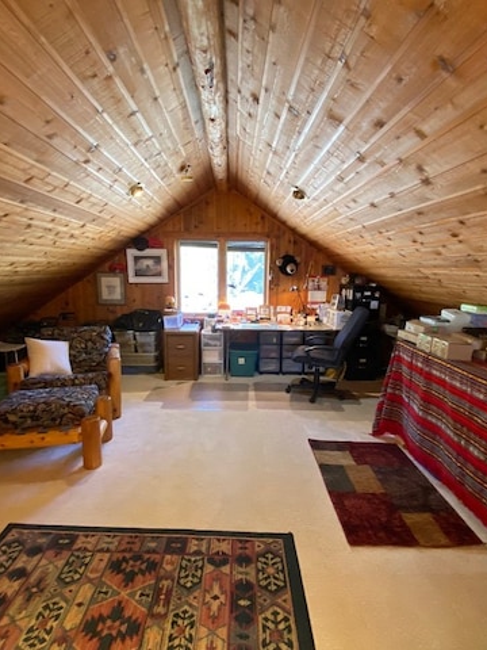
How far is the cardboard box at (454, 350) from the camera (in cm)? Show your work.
Opposite edges: (430, 347), (474, 350)
Physical size ~ 29.9 cm
Apparent size = sqrt((474 - 430)**2 + (350 - 347)**2) = 44 px
Focal length ~ 350 px
Distance from the camera = focal length * physical size / apparent size = 350 * 29.9 / 44 = 237.8 cm
